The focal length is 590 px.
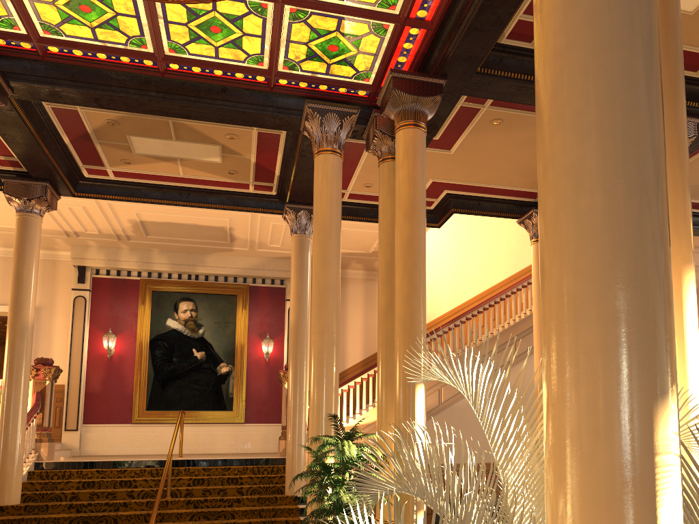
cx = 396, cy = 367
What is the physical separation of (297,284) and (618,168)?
355 inches

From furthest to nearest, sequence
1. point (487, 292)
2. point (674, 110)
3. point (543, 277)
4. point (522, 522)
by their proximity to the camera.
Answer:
point (487, 292) → point (674, 110) → point (522, 522) → point (543, 277)

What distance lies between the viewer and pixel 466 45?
6136 mm

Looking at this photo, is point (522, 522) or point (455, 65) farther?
point (455, 65)

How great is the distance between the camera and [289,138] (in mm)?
8524

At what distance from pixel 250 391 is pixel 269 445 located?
4.65ft

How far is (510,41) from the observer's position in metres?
6.53

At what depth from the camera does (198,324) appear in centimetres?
1444

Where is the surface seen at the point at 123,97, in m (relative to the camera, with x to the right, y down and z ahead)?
(-3.26, -3.19, 7.00)

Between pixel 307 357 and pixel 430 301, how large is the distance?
6.84m

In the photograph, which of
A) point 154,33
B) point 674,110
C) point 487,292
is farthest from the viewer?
point 487,292

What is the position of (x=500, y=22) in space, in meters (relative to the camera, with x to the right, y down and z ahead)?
(0.97, -3.38, 5.81)

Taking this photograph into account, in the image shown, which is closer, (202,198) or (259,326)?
(202,198)

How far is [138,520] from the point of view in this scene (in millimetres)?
8841

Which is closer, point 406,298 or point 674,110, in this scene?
point 674,110

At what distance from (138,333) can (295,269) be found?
230 inches

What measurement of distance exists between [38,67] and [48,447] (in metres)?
6.08

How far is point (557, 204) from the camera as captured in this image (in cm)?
161

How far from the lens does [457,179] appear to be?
33.0 feet

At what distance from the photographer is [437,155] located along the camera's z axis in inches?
362

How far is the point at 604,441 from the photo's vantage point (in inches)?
57.7

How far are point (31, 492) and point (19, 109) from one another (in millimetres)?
5440

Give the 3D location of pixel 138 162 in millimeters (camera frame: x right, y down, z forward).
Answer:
(-4091, -3226, 9305)
